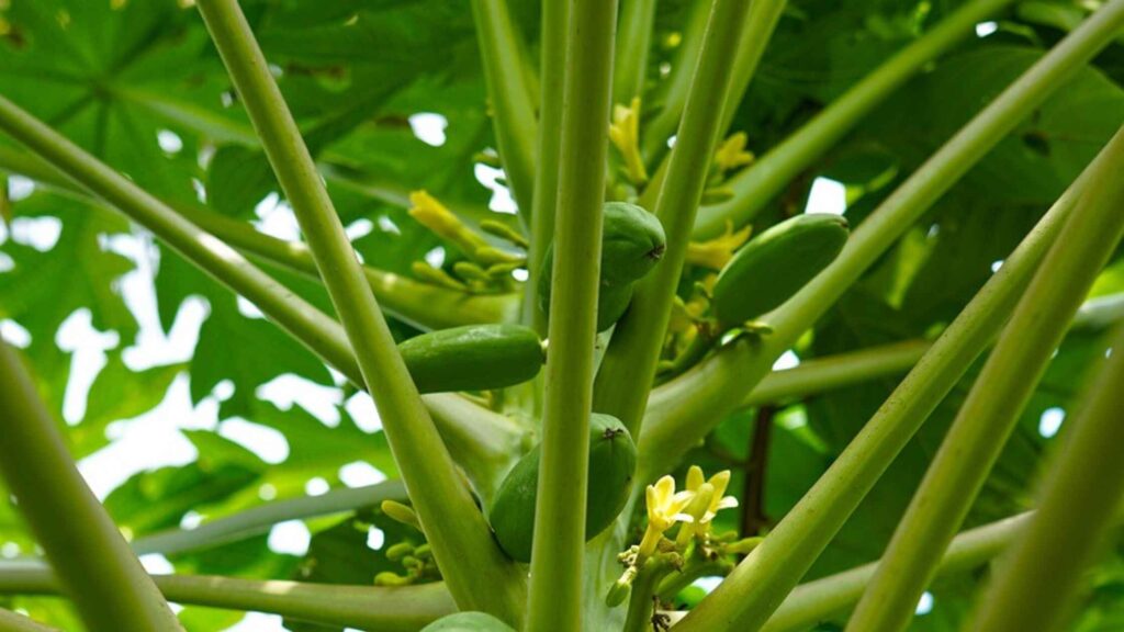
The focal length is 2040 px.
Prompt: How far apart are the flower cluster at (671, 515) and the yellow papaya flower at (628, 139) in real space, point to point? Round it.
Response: 36 centimetres.

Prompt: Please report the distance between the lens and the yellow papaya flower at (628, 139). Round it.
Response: 129 centimetres.

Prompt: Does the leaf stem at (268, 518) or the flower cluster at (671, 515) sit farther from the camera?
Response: The leaf stem.

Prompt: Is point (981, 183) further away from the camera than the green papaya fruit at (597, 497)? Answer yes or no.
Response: Yes.

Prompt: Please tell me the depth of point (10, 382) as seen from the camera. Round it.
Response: 77 centimetres.

